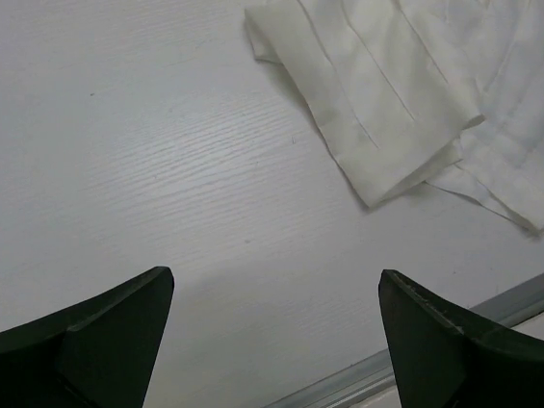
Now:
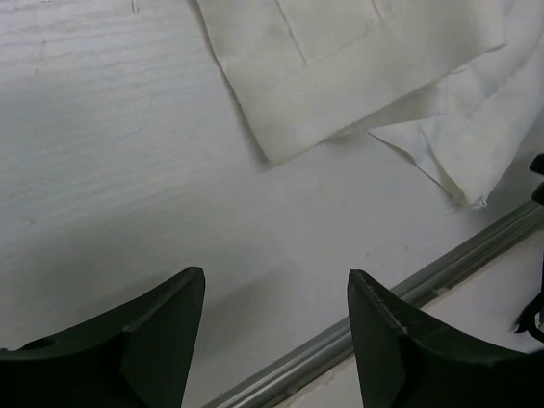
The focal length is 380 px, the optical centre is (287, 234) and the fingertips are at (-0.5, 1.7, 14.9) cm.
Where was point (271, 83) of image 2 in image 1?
[362, 163]
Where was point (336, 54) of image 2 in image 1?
[394, 141]
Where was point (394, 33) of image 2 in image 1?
[421, 125]
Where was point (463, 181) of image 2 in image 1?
[527, 213]
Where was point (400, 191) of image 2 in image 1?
[473, 225]
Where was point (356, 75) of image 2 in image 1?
[406, 149]
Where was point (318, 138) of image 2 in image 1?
[390, 186]
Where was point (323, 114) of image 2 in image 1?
[391, 173]
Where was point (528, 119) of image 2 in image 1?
out of view
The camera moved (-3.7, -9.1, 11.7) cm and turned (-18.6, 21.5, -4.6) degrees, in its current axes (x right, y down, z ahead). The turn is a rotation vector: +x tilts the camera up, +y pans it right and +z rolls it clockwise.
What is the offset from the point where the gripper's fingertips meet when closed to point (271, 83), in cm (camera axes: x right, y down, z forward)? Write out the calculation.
Same point in image 1: (362, 163)
Lens distortion: small
With the camera's turn undone = (362, 163) rotated by (18.6, -21.5, 4.6) degrees = (228, 23)
Shift in y = 23 - 83 = -60 px
Pixels from centre = 23 - 234 = -211 px
Depth = (focal length * move down - pixels from centre * move ahead) / shift = (380 * (-9.1) - (-211) * 11.7) / (-60) = (-3458 - (-2468.7)) / (-60) = -989.3 / (-60) = 16.5 cm
Right of the camera = (x - centre x) * depth / focal length = (271 - 287) * 16.5 / 380 = -0.7 cm
Down from the camera = (y - centre y) * depth / focal length = (83 - 234) * 16.5 / 380 = -6.6 cm
Offset = (right, down, depth) - fingertips = (-0.7, -6.6, 16.5) - (-0.5, 1.7, 14.9) = (-0.2, -8.3, 1.6) cm
Between the fingers? no
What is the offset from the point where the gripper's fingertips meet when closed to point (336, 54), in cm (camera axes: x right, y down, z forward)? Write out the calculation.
Same point in image 1: (394, 141)
Lens distortion: small
With the camera's turn undone = (394, 141) rotated by (18.6, -21.5, 4.6) degrees = (265, 4)
Shift in x = 265 - 336 = -71 px
Pixels from centre = 265 - 287 = -22 px
Depth = (focal length * move right - pixels from centre * move ahead) / shift = (380 * (-3.7) - (-22) * 11.7) / (-71) = (-1406 - (-257.4)) / (-71) = -1148.6 / (-71) = 16.2 cm
Right of the camera = (x - centre x) * depth / focal length = (336 - 287) * 16.2 / 380 = 2.1 cm
Down from the camera = (y - centre y) * depth / focal length = (54 - 234) * 16.2 / 380 = -7.7 cm
Offset = (right, down, depth) - fingertips = (2.1, -7.7, 16.2) - (-0.5, 1.7, 14.9) = (2.6, -9.4, 1.3) cm
Between the fingers? no
